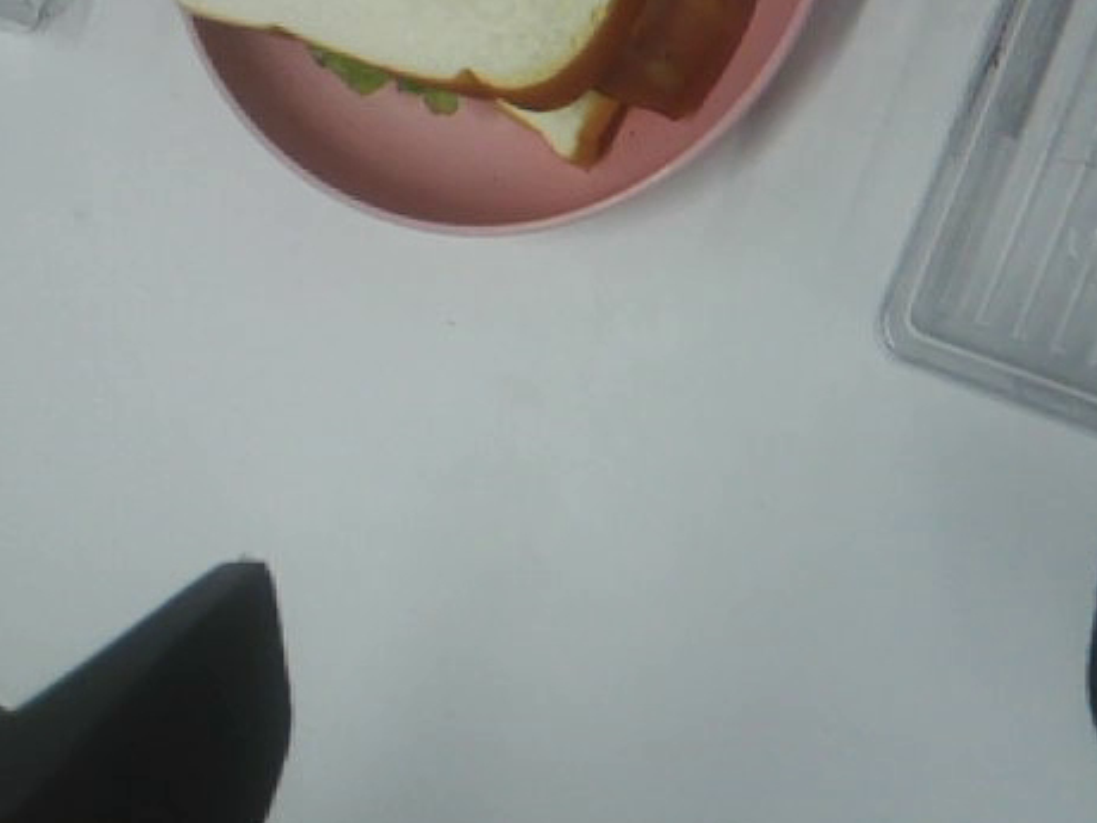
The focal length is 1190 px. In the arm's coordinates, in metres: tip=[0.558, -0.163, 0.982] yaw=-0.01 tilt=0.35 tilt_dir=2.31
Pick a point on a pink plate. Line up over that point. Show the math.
Pink plate: pixel (470, 170)
Spot straight below the gripper: (842, 338)
Gap right in the image ≈ -0.114 m
Gap up in the image ≈ 0.049 m
Image right, in the arm's axes = (cos(yaw), sin(yaw)) = (cos(-0.01), sin(-0.01)) = (1.000, -0.010)
Image up, in the arm's axes = (-sin(yaw), cos(yaw)) = (0.010, 1.000)
Move = gap right * image right + gap up * image up = -0.114 * (1.000, -0.010) + 0.049 * (0.010, 1.000) = (-0.114, 0.050) m
Target = tip + move = (0.558, -0.163) + (-0.114, 0.050) = (0.444, -0.113) m
Length of the move = sqrt((-0.114)^2 + 0.050^2) = 0.124 m
Lined up already (within 0.02 m)? 0.124 >= 0.02, so no
